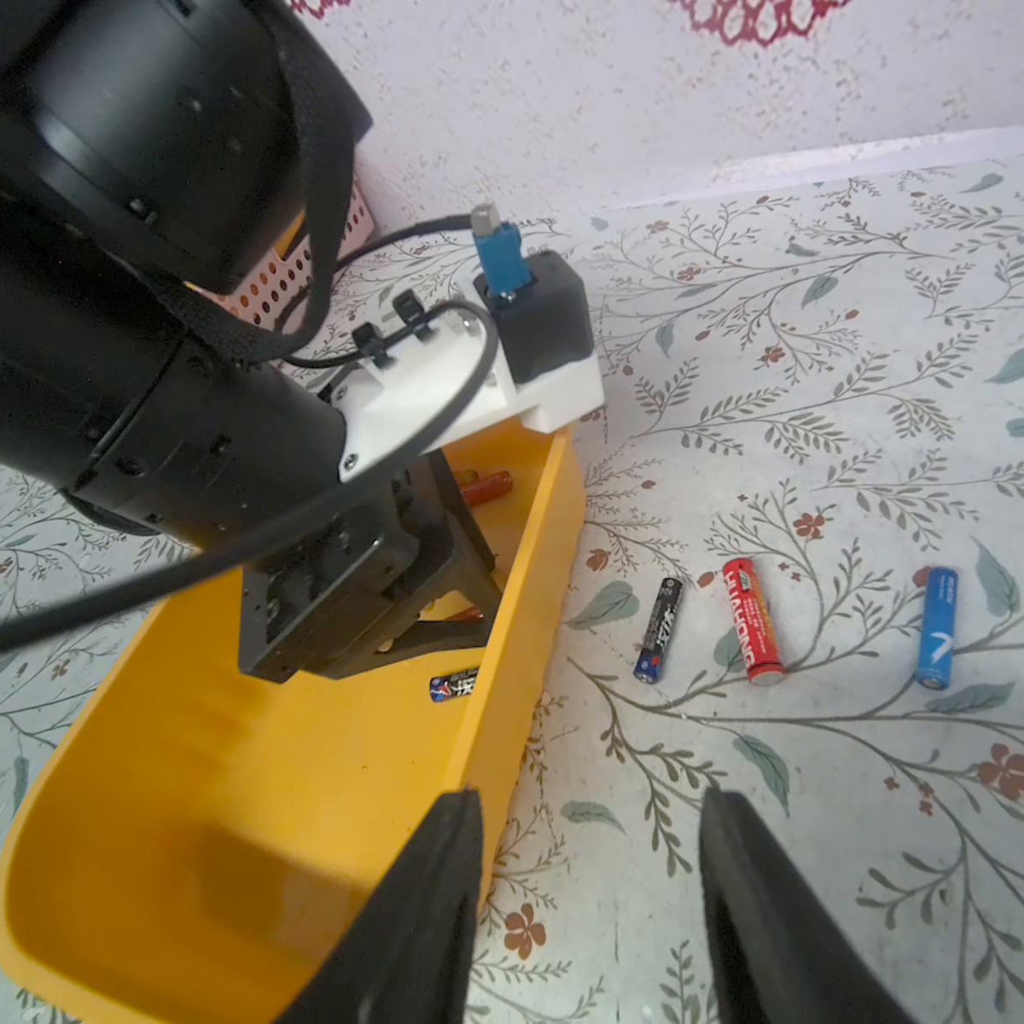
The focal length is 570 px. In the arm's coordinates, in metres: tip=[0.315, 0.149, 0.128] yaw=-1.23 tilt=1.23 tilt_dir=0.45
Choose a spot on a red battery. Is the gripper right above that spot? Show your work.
Red battery: at (752, 620)
Spot straight below the gripper: (700, 942)
Gap right in the picture: about 0.034 m
Gap up in the picture: about 0.092 m
Picture right, in the arm's axes = (cos(yaw), sin(yaw)) = (cos(-1.23), sin(-1.23)) = (0.334, -0.942)
Picture up, in the arm's axes = (-sin(yaw), cos(yaw)) = (0.942, 0.334)
Move = gap right * picture right + gap up * picture up = 0.034 * (0.334, -0.942) + 0.092 * (0.942, 0.334) = (0.098, -0.001) m
Goal = tip + move = (0.315, 0.149) + (0.098, -0.001) = (0.413, 0.148) m
Length of the move = sqrt(0.098^2 + (-0.001)^2) = 0.098 m
Lined up (within 0.02 m)? 0.098 >= 0.02, so no
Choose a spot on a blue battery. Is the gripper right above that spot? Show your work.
Blue battery: at (933, 670)
Spot straight below the gripper: (700, 942)
Gap right in the picture: about 0.090 m
Gap up in the picture: about 0.069 m
Picture right, in the arm's axes = (cos(yaw), sin(yaw)) = (cos(-1.23), sin(-1.23)) = (0.334, -0.942)
Picture up, in the arm's axes = (-sin(yaw), cos(yaw)) = (0.942, 0.334)
Move = gap right * picture right + gap up * picture up = 0.090 * (0.334, -0.942) + 0.069 * (0.942, 0.334) = (0.095, -0.062) m
Goal = tip + move = (0.315, 0.149) + (0.095, -0.062) = (0.410, 0.087) m
Length of the move = sqrt(0.095^2 + (-0.062)^2) = 0.113 m
Lined up (within 0.02 m)? 0.113 >= 0.02, so no
